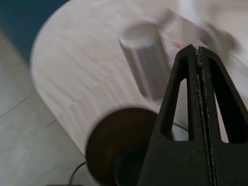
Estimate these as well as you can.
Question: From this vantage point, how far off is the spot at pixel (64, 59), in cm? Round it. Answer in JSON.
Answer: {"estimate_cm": 49}

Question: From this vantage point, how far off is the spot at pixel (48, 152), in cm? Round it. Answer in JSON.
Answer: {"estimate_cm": 116}

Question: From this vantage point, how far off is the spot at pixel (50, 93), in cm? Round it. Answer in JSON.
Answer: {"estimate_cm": 46}

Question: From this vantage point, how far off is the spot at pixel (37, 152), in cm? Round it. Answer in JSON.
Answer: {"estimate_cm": 117}

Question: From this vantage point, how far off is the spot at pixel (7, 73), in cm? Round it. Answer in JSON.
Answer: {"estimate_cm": 141}

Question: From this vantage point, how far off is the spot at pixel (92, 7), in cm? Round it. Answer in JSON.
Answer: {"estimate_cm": 53}

